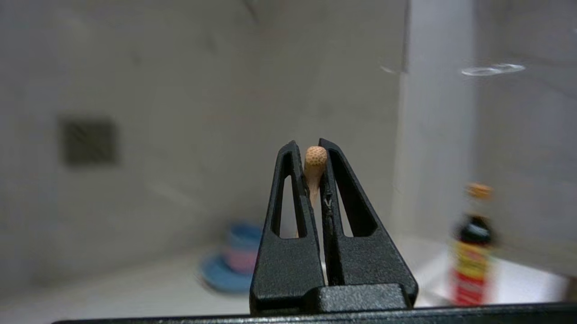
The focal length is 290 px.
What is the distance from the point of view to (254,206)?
2.666ft

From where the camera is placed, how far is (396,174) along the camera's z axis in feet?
1.68

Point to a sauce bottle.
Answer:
[473, 247]
